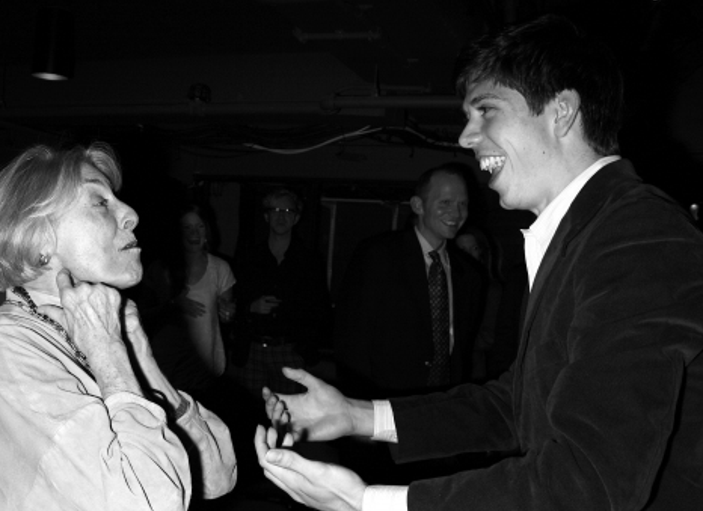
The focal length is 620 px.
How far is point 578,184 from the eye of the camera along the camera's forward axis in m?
1.30

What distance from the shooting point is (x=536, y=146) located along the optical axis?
4.39 ft

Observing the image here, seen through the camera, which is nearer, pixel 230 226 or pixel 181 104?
pixel 181 104

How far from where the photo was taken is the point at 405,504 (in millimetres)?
994

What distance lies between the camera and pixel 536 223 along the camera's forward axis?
137cm

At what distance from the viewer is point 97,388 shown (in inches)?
48.9

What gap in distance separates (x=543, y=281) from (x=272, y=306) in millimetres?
3093

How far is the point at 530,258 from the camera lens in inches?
57.2

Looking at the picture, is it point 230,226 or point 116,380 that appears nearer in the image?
point 116,380

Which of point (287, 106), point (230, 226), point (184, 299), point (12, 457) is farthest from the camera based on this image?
point (230, 226)

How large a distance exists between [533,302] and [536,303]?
0.01 metres

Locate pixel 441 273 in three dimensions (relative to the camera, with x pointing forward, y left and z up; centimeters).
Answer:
(342, -49, -10)

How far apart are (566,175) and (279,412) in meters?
0.84

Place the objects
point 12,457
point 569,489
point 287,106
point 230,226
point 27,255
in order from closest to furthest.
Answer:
point 569,489
point 12,457
point 27,255
point 287,106
point 230,226

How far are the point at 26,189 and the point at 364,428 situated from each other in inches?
38.4

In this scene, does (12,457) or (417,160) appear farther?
(417,160)

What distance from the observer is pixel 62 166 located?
1.42m

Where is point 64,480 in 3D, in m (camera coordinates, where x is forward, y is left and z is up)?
(1.03, 0.48, -0.37)

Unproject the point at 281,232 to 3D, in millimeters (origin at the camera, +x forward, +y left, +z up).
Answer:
(4576, 514, 165)

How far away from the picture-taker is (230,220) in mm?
6560

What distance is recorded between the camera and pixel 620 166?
121 centimetres

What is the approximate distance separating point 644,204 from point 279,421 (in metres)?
0.91

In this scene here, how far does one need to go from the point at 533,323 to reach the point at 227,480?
0.80m
